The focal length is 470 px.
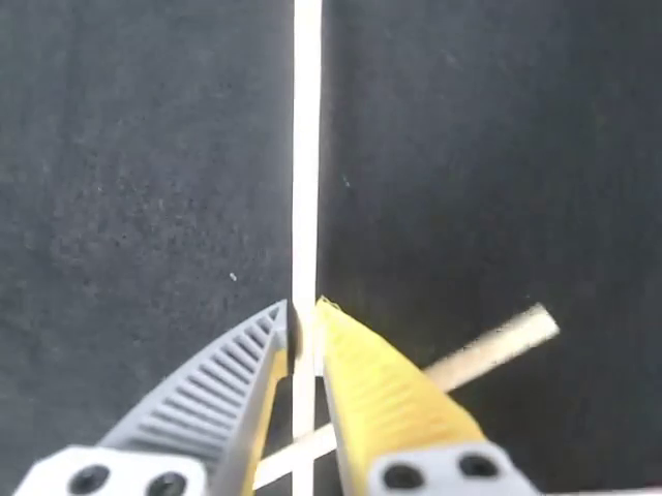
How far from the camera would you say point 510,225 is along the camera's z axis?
136 millimetres

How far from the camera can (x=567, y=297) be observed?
143mm

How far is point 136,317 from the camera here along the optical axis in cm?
13.8

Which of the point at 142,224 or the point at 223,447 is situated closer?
the point at 223,447

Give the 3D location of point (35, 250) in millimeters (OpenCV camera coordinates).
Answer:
(-80, 2, 132)

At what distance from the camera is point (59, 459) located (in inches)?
2.86

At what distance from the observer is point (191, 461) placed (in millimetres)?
73

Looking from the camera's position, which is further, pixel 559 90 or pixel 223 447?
pixel 559 90

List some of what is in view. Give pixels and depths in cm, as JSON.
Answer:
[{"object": "table", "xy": [125, 155], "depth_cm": 12.7}]

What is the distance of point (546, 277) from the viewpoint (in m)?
0.141

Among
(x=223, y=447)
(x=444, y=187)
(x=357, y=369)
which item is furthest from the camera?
(x=444, y=187)

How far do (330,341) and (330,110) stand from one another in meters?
0.061

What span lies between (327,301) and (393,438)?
5.9cm

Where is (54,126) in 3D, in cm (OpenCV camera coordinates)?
(-6.9, -3.0, 12.4)

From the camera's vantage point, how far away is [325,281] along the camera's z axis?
13.9 centimetres

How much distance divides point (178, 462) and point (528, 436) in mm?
126

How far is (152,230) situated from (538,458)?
14.4 cm

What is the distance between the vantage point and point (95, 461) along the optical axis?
7.2cm
